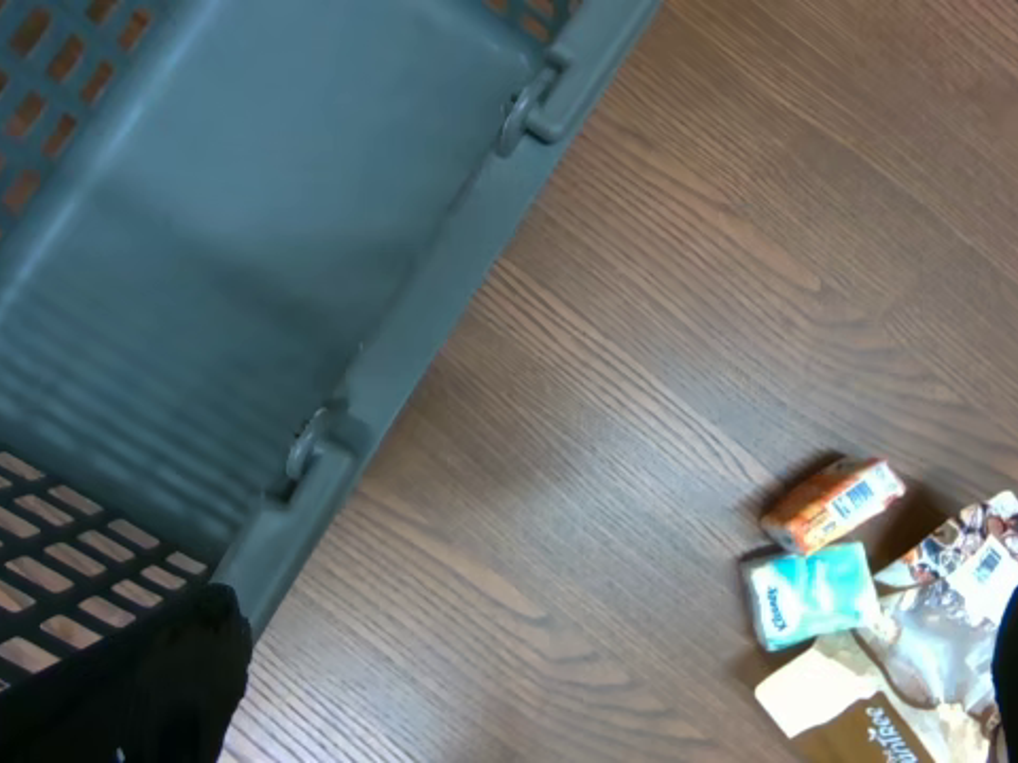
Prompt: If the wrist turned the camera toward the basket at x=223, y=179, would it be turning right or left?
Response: Left

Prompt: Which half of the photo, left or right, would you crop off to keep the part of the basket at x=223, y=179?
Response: Right

